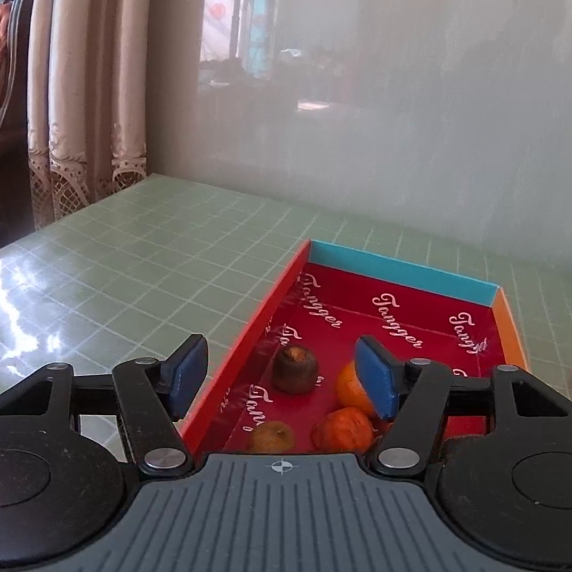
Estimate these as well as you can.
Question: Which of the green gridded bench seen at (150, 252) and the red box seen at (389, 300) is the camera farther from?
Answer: the green gridded bench

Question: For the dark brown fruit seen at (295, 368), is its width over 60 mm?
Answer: no

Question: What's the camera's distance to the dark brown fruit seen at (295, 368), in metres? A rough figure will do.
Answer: 0.24 m

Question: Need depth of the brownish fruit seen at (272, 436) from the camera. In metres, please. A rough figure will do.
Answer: 0.19 m

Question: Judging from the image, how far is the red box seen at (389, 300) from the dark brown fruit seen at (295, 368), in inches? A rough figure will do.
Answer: 5 in

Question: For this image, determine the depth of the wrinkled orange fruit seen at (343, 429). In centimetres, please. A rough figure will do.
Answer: 20 cm

